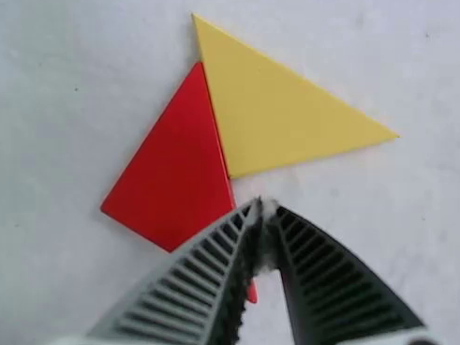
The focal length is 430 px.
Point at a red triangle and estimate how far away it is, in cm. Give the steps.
Location: (174, 174)
Edge pixels: (148, 134), (231, 190)
Size in pixels = sqrt((231 - 148)^2 + (190 - 134)^2) = 100 px
True size ≈ 3.7 cm
Depth = focal length * true size / size in pixels = 430 * 3.7 / 100 = 15.9 cm
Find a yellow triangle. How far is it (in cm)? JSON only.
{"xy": [280, 110], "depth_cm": 15.7}
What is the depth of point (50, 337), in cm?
15.8
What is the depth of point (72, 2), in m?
0.166
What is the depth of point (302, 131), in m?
0.157
